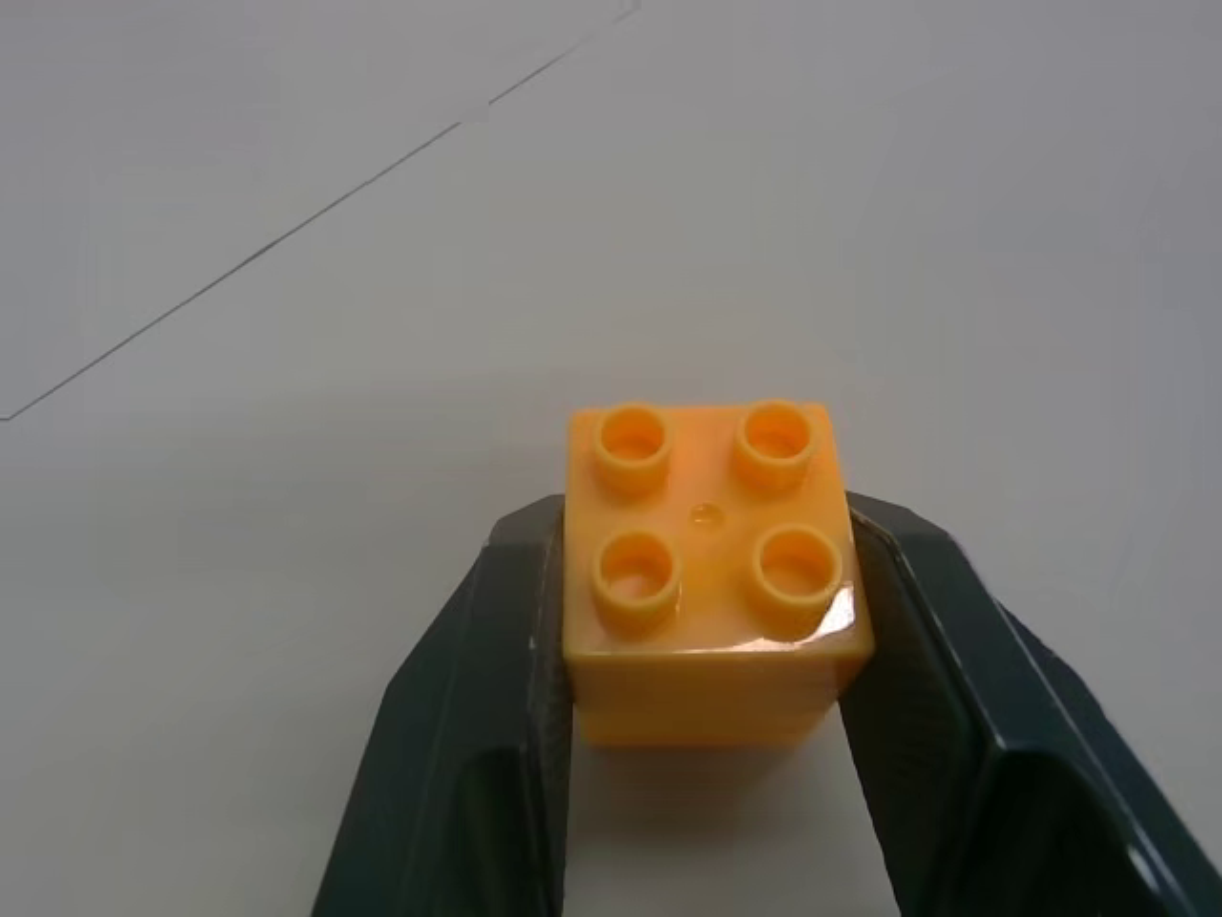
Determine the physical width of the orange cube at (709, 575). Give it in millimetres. About 30 mm
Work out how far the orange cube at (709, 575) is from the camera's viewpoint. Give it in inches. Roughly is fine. About 3 in
